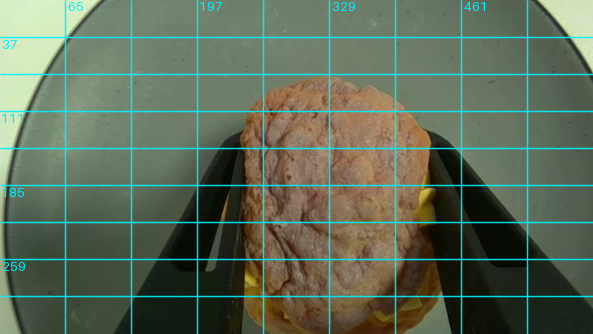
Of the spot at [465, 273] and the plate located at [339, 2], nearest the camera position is the spot at [465, 273].
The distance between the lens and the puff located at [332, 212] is 9.2 cm.
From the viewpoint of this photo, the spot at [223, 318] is 7.1 cm away.
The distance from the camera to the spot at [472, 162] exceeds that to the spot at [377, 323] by 6.4 cm.
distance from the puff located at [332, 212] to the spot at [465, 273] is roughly 2.9 cm
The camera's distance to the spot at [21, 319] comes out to 15.8 cm.
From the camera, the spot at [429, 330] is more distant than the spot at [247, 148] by 5.3 cm.
